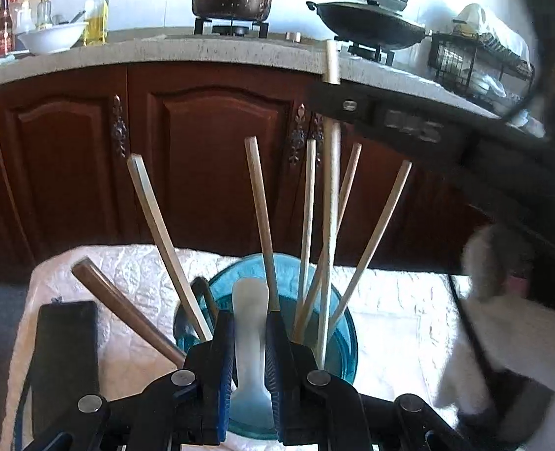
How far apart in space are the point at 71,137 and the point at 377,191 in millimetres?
763

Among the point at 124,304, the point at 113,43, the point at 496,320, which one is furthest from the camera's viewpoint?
the point at 113,43

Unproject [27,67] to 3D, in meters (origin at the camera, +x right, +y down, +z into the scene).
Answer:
(-0.529, -0.368, 0.426)

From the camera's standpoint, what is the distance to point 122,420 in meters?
0.060

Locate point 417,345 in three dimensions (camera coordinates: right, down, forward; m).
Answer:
(0.177, 0.144, 0.327)

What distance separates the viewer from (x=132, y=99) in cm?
54.6

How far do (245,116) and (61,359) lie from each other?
55.2 cm

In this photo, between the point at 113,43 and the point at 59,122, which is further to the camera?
the point at 59,122

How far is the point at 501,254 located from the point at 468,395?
58 millimetres

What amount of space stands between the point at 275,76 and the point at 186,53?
7.16 inches

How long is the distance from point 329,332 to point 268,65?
1.730 feet

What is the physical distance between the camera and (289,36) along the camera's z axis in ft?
2.065

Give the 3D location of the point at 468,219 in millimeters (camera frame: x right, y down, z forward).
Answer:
(620, -31, 843)

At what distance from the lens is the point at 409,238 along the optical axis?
858mm

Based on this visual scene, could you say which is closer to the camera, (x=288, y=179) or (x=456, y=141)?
(x=456, y=141)

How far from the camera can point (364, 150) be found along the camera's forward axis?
68.6 centimetres

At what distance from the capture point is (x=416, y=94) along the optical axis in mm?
595

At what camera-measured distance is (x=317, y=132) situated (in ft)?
2.128

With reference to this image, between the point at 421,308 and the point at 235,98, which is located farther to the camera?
the point at 235,98

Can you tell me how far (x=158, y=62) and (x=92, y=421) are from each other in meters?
0.621

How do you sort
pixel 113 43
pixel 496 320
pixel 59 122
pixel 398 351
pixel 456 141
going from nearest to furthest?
pixel 456 141
pixel 496 320
pixel 398 351
pixel 113 43
pixel 59 122

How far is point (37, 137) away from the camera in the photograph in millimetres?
538

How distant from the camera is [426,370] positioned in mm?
304
